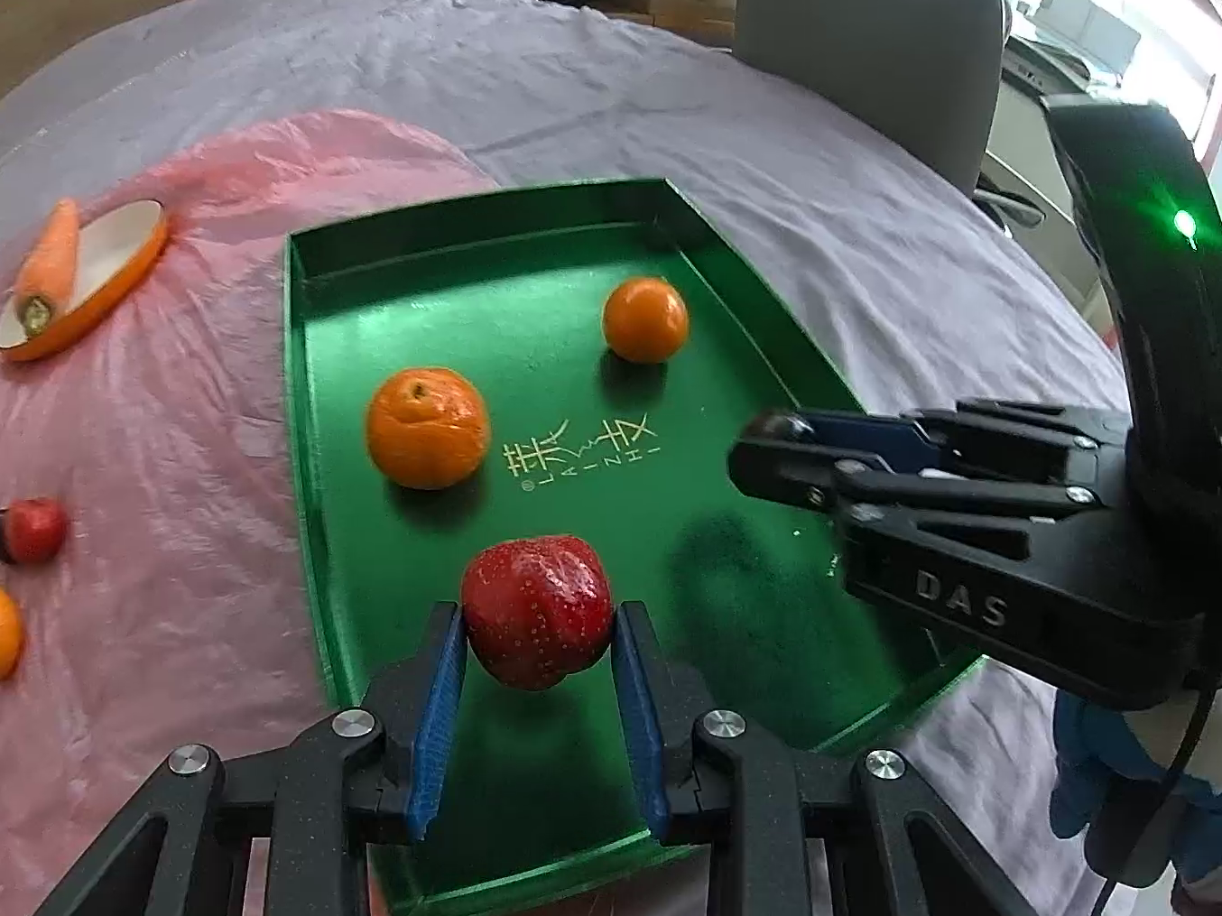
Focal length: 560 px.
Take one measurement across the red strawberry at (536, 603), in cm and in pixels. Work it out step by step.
Actual span ≈ 3.3 cm
Opposite edges: (523, 539), (554, 685)
Span in the image = √((554 − 523)² + (685 − 539)²) = 149 px
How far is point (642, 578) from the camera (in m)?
0.193
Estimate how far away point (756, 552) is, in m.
0.199
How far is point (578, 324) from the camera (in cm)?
26.0
